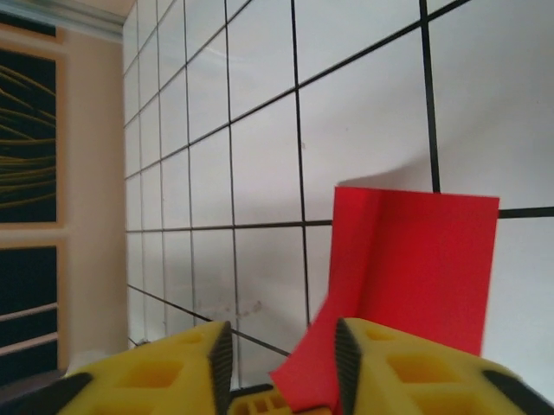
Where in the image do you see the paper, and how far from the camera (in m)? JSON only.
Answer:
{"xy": [415, 259], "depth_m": 0.177}

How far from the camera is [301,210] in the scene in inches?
9.81

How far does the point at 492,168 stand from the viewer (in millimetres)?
148

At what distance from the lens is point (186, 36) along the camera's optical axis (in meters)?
0.412

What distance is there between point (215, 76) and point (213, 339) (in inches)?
12.78

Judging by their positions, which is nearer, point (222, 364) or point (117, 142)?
point (222, 364)

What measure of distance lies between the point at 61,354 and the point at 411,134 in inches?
27.21

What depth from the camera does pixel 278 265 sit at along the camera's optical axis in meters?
0.272

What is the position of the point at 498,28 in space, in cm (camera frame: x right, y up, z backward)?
(9.5, 7.9, -14.6)

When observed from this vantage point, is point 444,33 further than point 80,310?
No

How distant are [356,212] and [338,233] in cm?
2.0

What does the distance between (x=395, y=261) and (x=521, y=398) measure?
0.135 meters

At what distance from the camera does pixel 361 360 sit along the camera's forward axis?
2.84 inches

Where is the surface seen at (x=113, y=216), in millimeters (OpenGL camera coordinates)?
(-319, -11, -667)

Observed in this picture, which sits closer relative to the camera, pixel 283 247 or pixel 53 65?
pixel 283 247

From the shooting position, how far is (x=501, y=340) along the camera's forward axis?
0.146 m

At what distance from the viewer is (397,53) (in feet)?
0.604

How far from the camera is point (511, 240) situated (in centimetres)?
14.3
